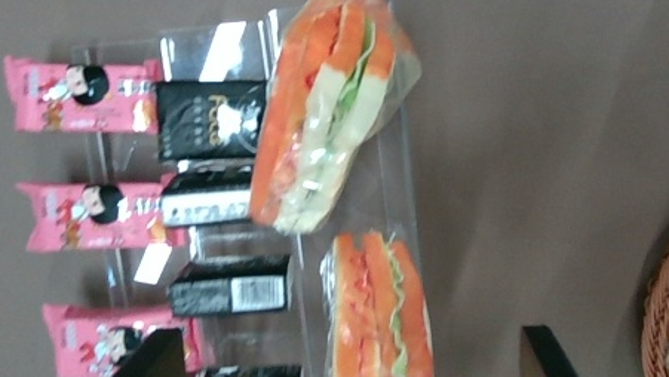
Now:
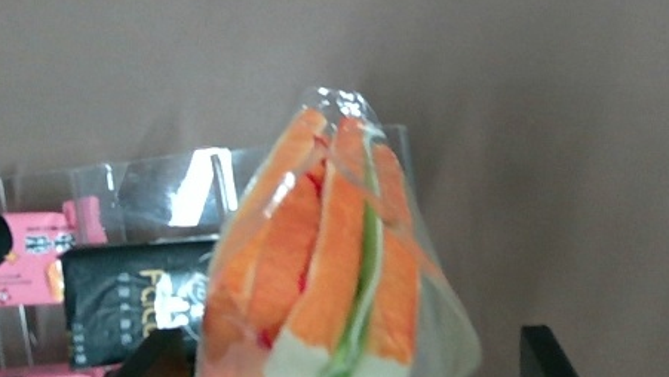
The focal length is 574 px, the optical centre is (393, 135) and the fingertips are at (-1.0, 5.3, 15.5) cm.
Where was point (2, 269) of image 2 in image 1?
[101, 104]
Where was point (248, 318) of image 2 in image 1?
[301, 68]
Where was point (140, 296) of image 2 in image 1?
[208, 113]
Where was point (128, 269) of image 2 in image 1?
[200, 94]
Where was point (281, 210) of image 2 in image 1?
[318, 21]
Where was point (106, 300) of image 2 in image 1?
[185, 114]
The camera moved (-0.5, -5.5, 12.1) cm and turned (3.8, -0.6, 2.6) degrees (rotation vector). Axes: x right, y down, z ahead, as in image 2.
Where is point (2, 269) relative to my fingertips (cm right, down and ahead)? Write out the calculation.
Same point in image 1: (101, 104)
Lens distortion: small
With the camera's turn undone = (101, 104) rotated by (-3.8, 0.6, -2.6) degrees = (108, 155)
Parallax in y = 155 - 269 = -114 px
Pixels from centre = 155 - 135 = 20 px
Depth = (focal length * move down - pixels from centre * move ahead) / parallax = (574 * (-5.5) - 20 * 12.1) / (-114) = (-3157 - 242) / (-114) = -3399 / (-114) = 29.8 cm
Right of the camera ≈ -20.6 cm
Down from the camera ≈ 7.0 cm
Offset = (right, down, depth) - fingertips = (-20.6, 7.0, 29.8) - (-1.0, 5.3, 15.5) = (-19.6, 1.7, 14.3) cm
If I closed now, would that point be between the fingertips? no
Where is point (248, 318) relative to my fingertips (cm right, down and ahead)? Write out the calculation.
Same point in image 1: (301, 68)
Lens distortion: small
With the camera's turn undone = (301, 68) rotated by (-3.8, 0.6, -2.6) degrees = (306, 110)
Parallax in y = 110 - 318 = -208 px
Pixels from centre = 110 - 135 = -25 px
Depth = (focal length * move down - pixels from centre * move ahead) / parallax = (574 * (-5.5) - (-25) * 12.1) / (-208) = (-3157 - (-302.5)) / (-208) = -2854.5 / (-208) = 13.7 cm
Right of the camera = (x - centre x) * depth / focal length = (248 - 393) * 13.7 / 574 = -3.5 cm
Down from the camera = (y - centre y) * depth / focal length = (318 - 135) * 13.7 / 574 = 4.4 cm
Offset = (right, down, depth) - fingertips = (-3.5, 4.4, 13.7) - (-1.0, 5.3, 15.5) = (-2.5, -0.9, -1.8) cm
If I closed now, would that point be between the fingertips? maybe
